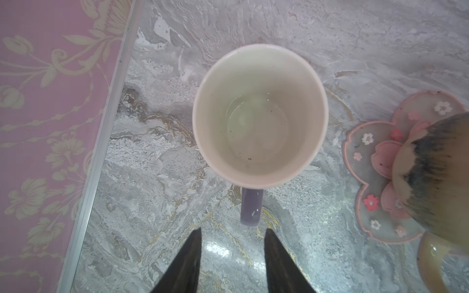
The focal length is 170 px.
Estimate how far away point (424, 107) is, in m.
0.17
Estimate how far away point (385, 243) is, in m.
0.17
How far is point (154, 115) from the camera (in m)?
0.22
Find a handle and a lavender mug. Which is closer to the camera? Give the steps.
Handle: pixel (251, 195), depth: about 11.5 cm
Lavender mug: pixel (261, 112), depth: about 19.5 cm
Depths: 11.5 < 19.5
Answer: handle
